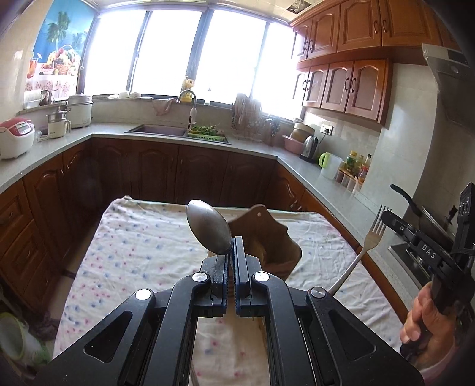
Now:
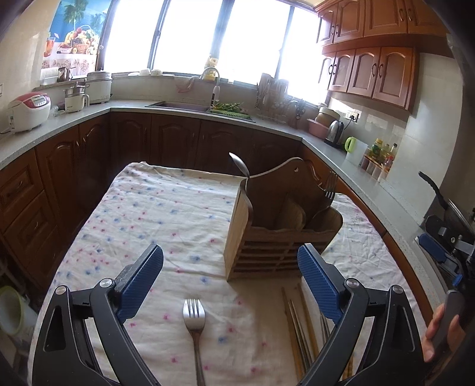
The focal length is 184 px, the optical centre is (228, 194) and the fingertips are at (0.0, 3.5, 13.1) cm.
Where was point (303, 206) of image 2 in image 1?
[265, 245]
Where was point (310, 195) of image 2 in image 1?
[272, 232]
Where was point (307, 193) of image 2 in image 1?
[270, 231]
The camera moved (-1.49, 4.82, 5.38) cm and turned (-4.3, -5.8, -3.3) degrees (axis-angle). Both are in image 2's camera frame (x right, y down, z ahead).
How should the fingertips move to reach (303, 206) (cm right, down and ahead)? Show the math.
Match in image 1: (265, 245)
Lens distortion: too large to triangulate
Depth by eye ≈ 26.2 cm
Right of the camera ≈ 11.4 cm
Down from the camera ≈ 1.7 cm
From the fingertips = (right, down, depth) − fingertips = (11.4, 1.7, 26.2) − (0.0, 3.5, 13.1) = (11.4, -1.8, 13.1) cm
Between the fingers? no
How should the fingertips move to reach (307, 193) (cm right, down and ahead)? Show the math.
Match in image 1: (270, 231)
Lens distortion: small
Corrected for the turn = (270, 231) rotated by (4.3, 5.8, 3.3) degrees = (288, 221)
Parallax in y = 221 − 193 = 28 px
Pixels from centre = 221 − 194 = 27 px
Depth = (focal length × move down − pixels from centre × move ahead) ÷ parallax = (184 × 4.82 − 27 × 5.38) ÷ 28 = (886.88 − 145.26) ÷ 28 = 741.62 ÷ 28 = 26.5 cm
Right of the camera ≈ 12.2 cm
Down from the camera ≈ -0.2 cm
From the fingertips = (right, down, depth) − fingertips = (12.2, -0.2, 26.5) − (0.0, 3.5, 13.1) = (12.2, -3.7, 13.4) cm
Between the fingers? no
